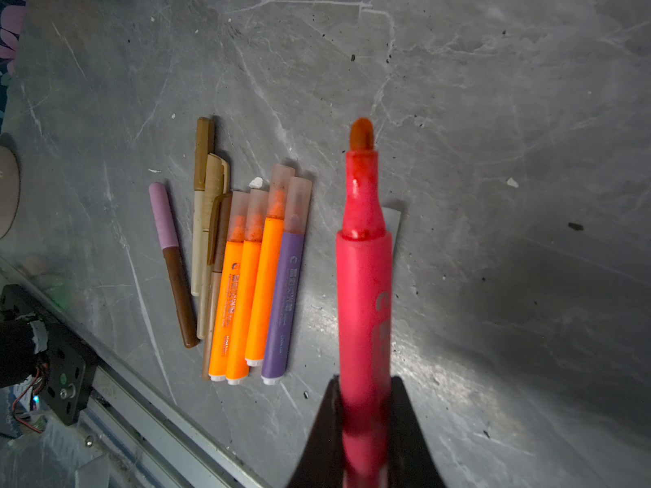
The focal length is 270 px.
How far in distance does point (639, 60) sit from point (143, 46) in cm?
39.4

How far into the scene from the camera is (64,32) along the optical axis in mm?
377

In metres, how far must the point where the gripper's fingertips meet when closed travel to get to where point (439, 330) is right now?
0.078

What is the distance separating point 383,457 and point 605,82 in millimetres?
180

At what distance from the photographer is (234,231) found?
213 millimetres

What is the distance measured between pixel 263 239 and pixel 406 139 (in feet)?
0.374

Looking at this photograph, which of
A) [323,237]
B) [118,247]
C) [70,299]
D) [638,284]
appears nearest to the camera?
[638,284]

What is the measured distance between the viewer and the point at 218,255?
0.722 feet

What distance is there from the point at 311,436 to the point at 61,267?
41.6cm

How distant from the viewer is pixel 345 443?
0.072 metres

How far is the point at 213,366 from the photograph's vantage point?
217mm

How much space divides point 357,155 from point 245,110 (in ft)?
0.651

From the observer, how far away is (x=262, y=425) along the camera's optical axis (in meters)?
0.212

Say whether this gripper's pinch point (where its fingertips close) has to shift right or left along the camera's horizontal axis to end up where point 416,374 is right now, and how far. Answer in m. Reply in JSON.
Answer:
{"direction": "right", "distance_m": 0.042}

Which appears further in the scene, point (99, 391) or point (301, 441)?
point (99, 391)

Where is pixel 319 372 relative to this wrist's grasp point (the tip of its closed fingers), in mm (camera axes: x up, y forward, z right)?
(-34, 95, -15)

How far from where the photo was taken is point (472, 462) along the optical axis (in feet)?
0.464

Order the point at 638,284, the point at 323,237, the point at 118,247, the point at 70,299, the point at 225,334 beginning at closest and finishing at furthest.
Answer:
1. the point at 638,284
2. the point at 323,237
3. the point at 225,334
4. the point at 118,247
5. the point at 70,299

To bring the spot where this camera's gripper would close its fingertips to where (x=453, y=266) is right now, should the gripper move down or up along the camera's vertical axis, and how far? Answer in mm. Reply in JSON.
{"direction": "up", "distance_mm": 36}

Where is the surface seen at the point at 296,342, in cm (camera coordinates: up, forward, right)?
(-6.5, 20.0, -1.9)

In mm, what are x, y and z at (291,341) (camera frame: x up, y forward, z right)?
(-65, 201, -22)

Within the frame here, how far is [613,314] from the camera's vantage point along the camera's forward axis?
0.367 ft

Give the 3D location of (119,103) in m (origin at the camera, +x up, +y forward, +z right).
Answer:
(0.138, 0.315, -0.212)

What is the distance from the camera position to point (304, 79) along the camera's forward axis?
0.660 feet

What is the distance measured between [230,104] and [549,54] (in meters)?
0.224

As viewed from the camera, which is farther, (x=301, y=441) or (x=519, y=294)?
(x=301, y=441)

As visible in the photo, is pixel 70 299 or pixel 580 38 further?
pixel 70 299
